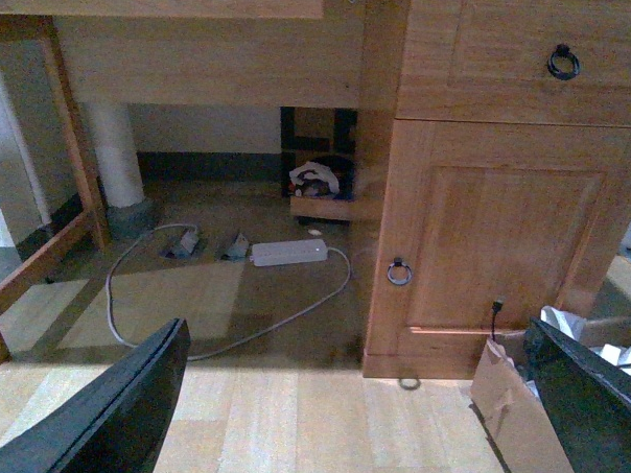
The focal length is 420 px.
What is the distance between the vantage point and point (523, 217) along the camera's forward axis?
63.8 centimetres

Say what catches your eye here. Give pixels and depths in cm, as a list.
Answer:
- cabinet door (491, 234): 65.5 cm

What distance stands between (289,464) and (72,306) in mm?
628

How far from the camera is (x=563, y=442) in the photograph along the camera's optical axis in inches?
3.47

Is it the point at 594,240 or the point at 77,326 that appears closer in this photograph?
the point at 594,240

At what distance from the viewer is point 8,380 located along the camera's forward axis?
2.605 feet

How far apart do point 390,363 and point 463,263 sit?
0.257 meters

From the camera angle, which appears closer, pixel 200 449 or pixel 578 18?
pixel 578 18

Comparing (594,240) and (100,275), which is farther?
(100,275)

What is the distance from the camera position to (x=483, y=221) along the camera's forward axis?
640mm

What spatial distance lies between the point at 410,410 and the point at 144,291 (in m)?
0.668

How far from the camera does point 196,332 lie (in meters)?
0.903

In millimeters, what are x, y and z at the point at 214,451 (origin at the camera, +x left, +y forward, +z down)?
(167, 683, 357)

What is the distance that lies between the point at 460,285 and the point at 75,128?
102.7 cm

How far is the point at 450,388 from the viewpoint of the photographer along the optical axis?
791 mm

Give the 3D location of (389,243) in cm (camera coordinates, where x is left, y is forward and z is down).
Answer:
(-11.9, 67.5, 1.2)

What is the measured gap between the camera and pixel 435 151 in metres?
0.593

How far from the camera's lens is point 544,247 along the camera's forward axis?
0.672 metres
